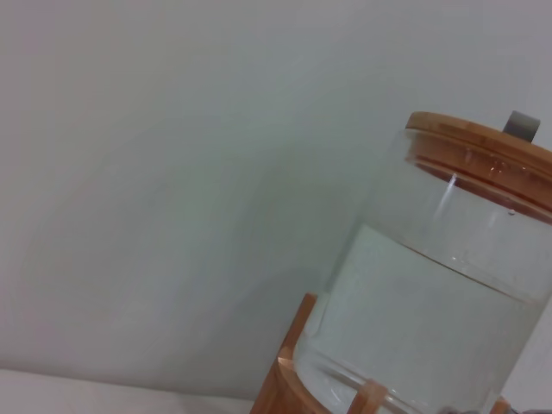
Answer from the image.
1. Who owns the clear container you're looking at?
I can't tell from the picture who owns it.
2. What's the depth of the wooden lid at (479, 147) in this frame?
around 0.329 metres
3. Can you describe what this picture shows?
A clear container with a brown lid sits tilted in the view at the right, held in a brown holder, in front of a plain pale grey wall.
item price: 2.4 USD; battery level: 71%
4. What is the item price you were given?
The item price is 2.4 USD.
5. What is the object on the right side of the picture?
A clear container with a lid
